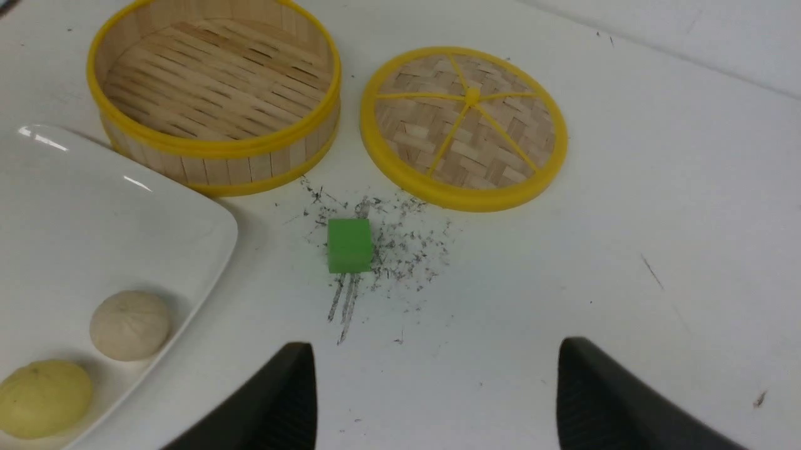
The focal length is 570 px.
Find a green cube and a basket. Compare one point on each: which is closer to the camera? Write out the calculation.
Green cube: pixel (348, 238), depth ~ 46.9 cm
Basket: pixel (215, 70), depth ~ 55.9 cm
Compare the depths: 46.9 < 55.9
Closer to the camera: green cube
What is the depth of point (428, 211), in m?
0.539
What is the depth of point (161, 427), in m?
0.397
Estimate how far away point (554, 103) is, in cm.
62.9
